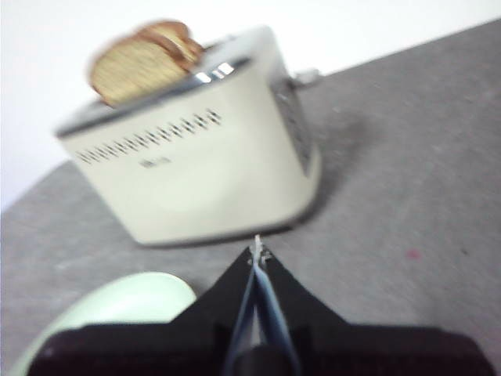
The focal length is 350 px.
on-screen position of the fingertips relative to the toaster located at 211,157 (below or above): Below.
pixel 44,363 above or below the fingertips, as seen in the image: Below.
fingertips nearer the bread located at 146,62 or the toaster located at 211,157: The toaster.
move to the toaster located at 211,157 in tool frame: Left by 4.2 cm, down by 2.1 cm, forward by 20.4 cm.
